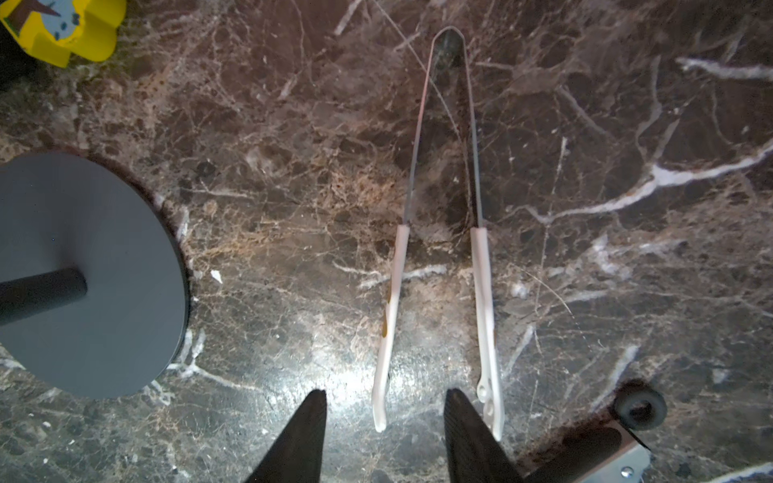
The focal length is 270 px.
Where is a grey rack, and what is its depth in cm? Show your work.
Position in the image: (83, 335)
Edge pixels: (95, 162), (95, 398)
Apparent size = 398 - 162 = 236 px
True size ≈ 14.0 cm
Depth = focal length · true size / apparent size = 270 · 14.0 / 236 = 16.0 cm
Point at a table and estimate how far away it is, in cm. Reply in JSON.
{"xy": [251, 166], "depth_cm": 14.5}
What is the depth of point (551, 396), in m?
0.152
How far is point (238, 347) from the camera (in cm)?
16.4
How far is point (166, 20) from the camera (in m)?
0.137
